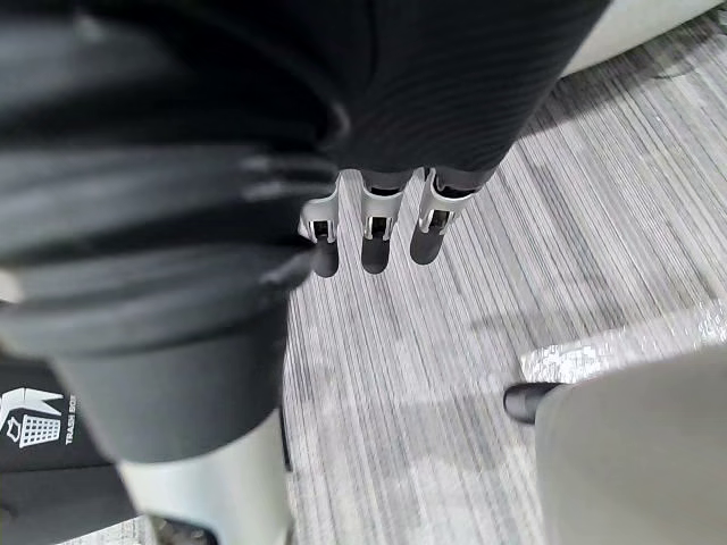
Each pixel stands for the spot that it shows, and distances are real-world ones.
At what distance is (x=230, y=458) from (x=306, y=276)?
3.6 centimetres

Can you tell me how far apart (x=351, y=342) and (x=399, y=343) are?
0.090 m

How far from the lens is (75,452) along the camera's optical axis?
46.2cm

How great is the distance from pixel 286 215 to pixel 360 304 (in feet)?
1.942

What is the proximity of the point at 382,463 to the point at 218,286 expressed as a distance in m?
0.587

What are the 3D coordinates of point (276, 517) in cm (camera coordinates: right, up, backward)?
(-1.6, -4.8, -7.2)

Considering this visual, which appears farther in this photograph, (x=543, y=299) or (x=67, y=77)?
(x=543, y=299)

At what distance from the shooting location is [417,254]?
0.161 meters

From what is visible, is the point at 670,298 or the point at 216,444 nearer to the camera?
the point at 216,444

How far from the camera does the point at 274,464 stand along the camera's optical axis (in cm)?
7.2

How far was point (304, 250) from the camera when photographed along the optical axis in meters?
0.063

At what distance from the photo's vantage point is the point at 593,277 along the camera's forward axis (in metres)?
0.533

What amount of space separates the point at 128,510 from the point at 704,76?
117.5 cm

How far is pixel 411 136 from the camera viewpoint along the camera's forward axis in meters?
0.068

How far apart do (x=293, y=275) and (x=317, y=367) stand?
603mm

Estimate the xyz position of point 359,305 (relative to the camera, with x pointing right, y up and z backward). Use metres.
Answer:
(0.012, -0.037, -0.648)

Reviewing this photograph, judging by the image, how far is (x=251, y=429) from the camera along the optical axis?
66 millimetres

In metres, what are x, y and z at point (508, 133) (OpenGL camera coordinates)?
(0.034, 0.033, -0.074)

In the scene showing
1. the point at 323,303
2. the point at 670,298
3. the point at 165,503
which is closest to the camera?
the point at 165,503

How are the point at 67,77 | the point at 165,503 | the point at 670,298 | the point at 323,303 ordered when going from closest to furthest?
1. the point at 67,77
2. the point at 165,503
3. the point at 670,298
4. the point at 323,303

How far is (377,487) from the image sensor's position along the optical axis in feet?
1.808

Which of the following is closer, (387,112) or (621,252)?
(387,112)

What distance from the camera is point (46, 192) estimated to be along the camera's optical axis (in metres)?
0.042
